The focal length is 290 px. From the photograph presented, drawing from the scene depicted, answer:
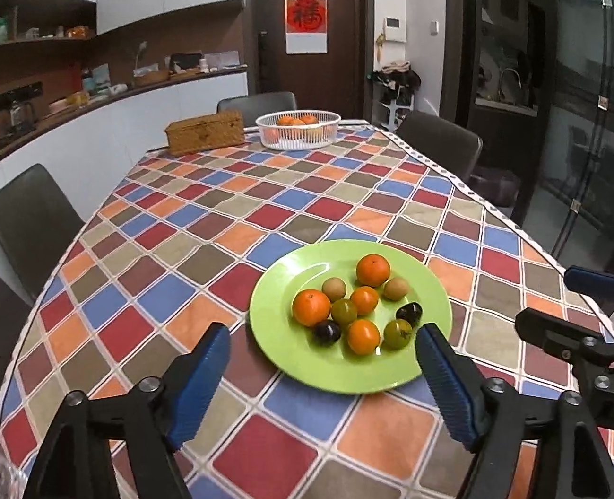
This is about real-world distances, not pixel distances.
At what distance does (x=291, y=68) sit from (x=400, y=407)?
7.840 ft

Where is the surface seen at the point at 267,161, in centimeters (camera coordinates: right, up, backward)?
(-10.5, 22.9, -72.8)

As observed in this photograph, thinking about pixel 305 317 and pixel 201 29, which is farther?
pixel 201 29

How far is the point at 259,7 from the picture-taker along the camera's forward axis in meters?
1.641

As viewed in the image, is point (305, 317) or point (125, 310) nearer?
point (305, 317)

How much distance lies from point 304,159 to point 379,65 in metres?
1.797

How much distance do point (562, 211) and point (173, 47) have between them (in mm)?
2564

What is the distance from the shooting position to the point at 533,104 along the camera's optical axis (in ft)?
6.817

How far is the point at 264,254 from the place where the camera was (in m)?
0.409

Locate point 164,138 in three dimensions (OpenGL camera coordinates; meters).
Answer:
(-0.970, 0.746, -1.699)

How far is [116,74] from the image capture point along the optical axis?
1.523 meters

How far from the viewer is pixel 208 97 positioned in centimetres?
162.4

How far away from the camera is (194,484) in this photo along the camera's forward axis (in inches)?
6.59

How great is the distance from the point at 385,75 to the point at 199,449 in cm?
226.8

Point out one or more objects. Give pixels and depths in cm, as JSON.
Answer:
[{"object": "plate", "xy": [279, 345], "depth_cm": 26.7}]

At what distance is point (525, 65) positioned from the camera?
1.831 m

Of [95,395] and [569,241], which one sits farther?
[569,241]

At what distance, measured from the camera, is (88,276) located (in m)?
0.383
